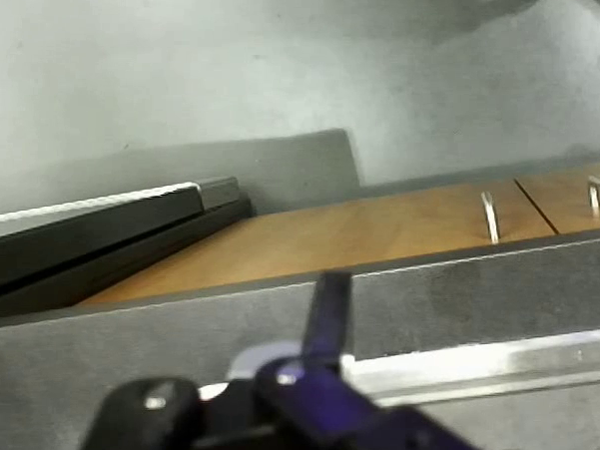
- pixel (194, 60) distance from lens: 5 feet.
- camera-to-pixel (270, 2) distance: 5 feet.
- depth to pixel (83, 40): 5 feet.
